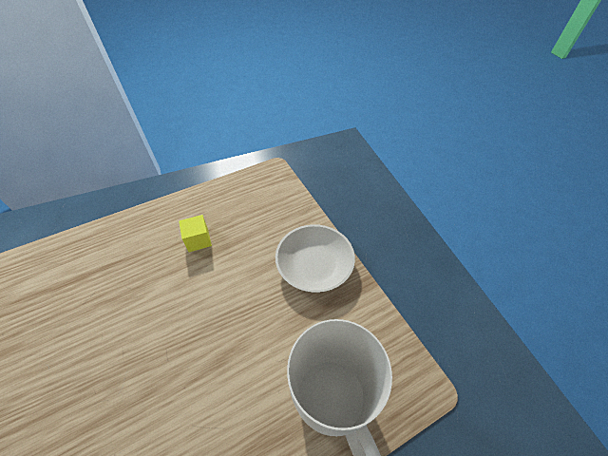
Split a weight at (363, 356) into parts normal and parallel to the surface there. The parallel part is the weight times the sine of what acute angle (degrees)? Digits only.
86
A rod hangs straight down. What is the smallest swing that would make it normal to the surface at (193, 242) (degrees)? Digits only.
90
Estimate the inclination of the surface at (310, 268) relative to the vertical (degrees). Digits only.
90
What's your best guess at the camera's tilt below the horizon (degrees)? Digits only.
53
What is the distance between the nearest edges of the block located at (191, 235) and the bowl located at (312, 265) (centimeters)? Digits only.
9.3
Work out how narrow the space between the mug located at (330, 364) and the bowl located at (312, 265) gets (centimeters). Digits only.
7.2
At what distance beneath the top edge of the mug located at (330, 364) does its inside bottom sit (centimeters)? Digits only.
9.9
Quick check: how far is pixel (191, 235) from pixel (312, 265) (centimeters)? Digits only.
16.1
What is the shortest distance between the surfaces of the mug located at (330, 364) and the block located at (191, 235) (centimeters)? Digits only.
20.6
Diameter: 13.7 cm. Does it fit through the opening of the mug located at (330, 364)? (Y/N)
N.
